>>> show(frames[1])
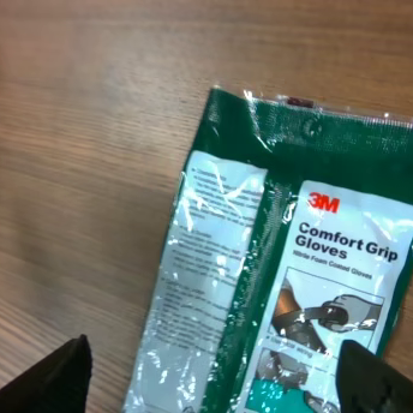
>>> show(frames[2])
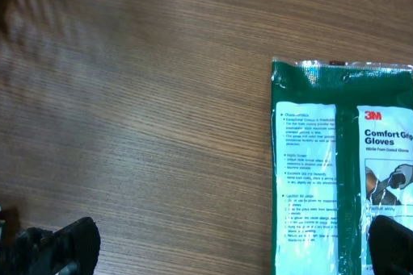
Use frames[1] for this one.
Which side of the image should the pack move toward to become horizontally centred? Left
